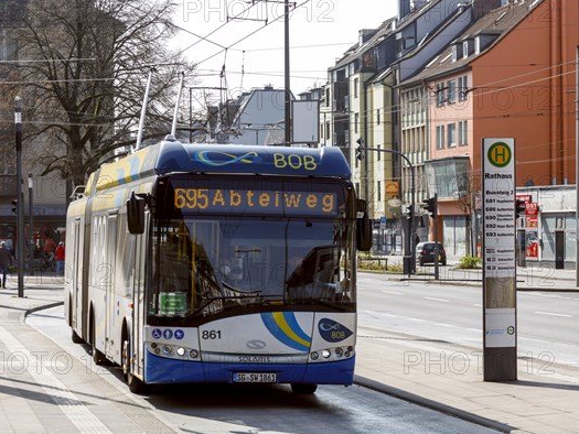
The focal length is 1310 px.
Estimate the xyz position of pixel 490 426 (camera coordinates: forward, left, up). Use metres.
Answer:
(12.94, -1.98, -2.07)

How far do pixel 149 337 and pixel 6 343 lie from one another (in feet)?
32.4

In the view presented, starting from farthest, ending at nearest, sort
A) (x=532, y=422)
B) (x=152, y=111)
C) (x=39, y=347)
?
(x=152, y=111), (x=39, y=347), (x=532, y=422)

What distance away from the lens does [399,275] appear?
63.0m

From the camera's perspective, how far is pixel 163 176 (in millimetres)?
14635

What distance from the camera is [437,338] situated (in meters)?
25.4

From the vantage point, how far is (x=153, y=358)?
14.3m

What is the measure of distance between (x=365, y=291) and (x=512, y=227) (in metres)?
31.0

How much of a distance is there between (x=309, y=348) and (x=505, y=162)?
4.05 m

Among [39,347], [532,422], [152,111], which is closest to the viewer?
[532,422]

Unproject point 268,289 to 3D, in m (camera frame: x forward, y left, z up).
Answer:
(14.34, 0.23, -0.79)

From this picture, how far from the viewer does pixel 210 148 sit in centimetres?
1502

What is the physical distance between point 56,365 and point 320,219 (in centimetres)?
650

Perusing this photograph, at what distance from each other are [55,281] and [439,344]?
35.5 meters

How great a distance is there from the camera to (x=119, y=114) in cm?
5551

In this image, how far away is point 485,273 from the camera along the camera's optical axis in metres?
16.8

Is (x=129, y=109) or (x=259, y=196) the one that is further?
(x=129, y=109)

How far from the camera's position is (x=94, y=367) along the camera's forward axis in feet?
63.8

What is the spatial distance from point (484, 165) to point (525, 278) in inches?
1738

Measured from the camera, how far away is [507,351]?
660 inches

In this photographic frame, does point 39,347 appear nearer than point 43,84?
Yes

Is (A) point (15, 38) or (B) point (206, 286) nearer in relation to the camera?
(B) point (206, 286)

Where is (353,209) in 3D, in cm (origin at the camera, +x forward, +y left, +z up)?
(1483, -72, 8)
